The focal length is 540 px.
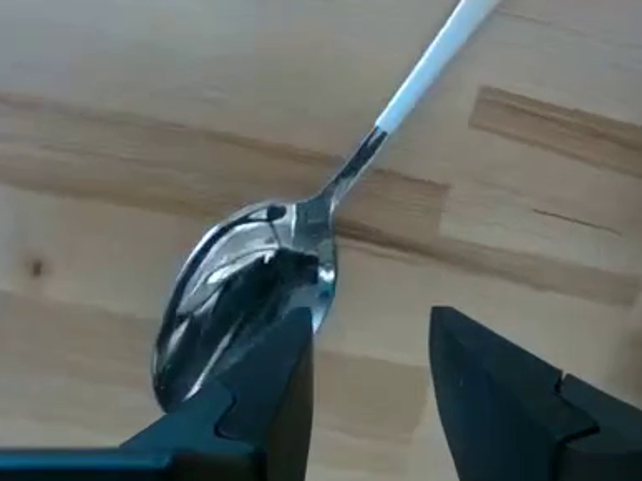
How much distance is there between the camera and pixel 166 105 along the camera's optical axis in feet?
0.473

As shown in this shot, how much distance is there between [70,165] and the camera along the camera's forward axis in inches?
5.85

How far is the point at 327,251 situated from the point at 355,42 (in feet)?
0.184

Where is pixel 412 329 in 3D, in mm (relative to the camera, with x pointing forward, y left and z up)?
(169, -29, -28)

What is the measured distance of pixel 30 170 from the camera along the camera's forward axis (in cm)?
14.9

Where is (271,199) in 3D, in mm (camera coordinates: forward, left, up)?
(153, 14, 11)

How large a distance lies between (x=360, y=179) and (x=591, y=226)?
7.1 cm

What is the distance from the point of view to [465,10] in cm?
13.9

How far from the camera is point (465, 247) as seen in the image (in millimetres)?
160

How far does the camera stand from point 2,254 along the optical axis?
156 millimetres

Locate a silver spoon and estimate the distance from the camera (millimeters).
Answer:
(244, 307), 149 millimeters

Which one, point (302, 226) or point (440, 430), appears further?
point (440, 430)

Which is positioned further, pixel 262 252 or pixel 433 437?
pixel 433 437

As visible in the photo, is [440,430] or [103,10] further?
[440,430]

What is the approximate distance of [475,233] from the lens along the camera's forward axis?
159mm

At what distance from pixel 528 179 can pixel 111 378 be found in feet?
0.461

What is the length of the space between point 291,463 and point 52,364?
0.403ft

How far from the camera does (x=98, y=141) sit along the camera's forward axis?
5.78 inches
